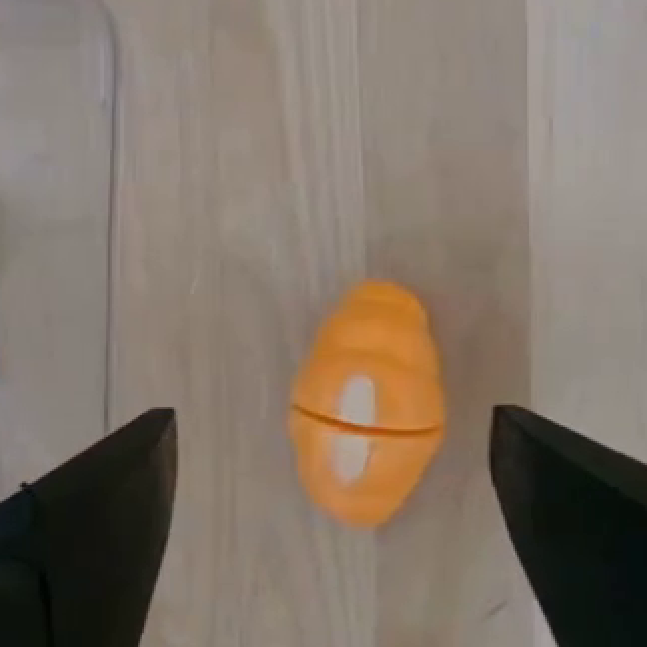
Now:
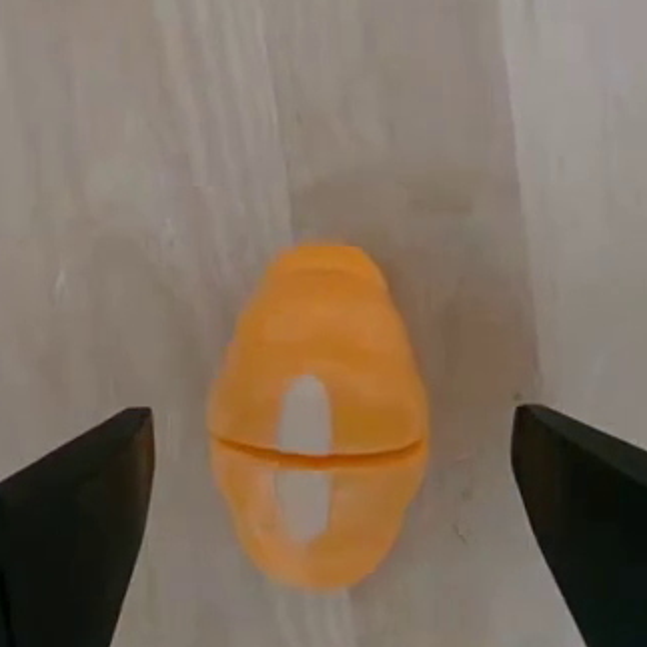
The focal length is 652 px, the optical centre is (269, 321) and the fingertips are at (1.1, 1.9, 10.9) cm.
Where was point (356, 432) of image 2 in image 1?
[391, 413]
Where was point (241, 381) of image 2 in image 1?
[316, 369]
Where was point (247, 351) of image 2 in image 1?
[321, 350]
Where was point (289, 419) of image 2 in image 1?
[346, 399]
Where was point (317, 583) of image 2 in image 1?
[351, 519]
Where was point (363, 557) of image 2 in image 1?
[385, 504]
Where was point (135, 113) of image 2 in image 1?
[261, 179]
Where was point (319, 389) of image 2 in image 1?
[368, 381]
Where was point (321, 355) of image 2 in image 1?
[373, 359]
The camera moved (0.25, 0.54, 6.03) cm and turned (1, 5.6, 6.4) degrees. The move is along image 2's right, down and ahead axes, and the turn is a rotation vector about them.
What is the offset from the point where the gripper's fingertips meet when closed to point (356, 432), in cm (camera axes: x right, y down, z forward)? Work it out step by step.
Match in image 1: (391, 413)
Lens distortion: small
Without the rotation = (391, 413) rotated by (-1, -5.6, -6.4) degrees = (336, 413)
Parallax in x = 336 − 356 = -20 px
Pixels from centre = 336 − 269 = 67 px
Depth = (focal length × move right − pixels from centre × move ahead) / parallax = (652 × 0.25 − 67 × 6.03) / (-20) = (163 − 404.01) / (-20) = -241.01 / (-20) = 12.1 cm
Right of the camera = (x − centre x) × depth / focal length = (356 − 269) × 12.1 / 652 = 1.6 cm
Down from the camera = (y − centre y) × depth / focal length = (432 − 321) × 12.1 / 652 = 2.1 cm
Offset = (right, down, depth) − fingertips = (1.6, 2.1, 12.1) − (1.1, 1.9, 10.9) = (0.5, 0.2, 1.2) cm
Would the fingertips close on that exact spot? maybe
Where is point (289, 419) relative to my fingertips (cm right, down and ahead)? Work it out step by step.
Match in image 1: (346, 399)
Lens distortion: small, but there's too little parallax to triangulate reliably
Estimated depth ≈ 11.1 cm
Right of the camera = (x − centre x) × depth / focal length = (289 − 269) × 11.1 / 652 = 0.3 cm
Down from the camera = (y − centre y) × depth / focal length = (419 − 321) × 11.1 / 652 = 1.7 cm
Offset = (right, down, depth) − fingertips = (0.3, 1.7, 11.1) − (1.1, 1.9, 10.9) = (-0.8, -0.2, 0.2) cm
Would the fingertips close on that exact spot? yes
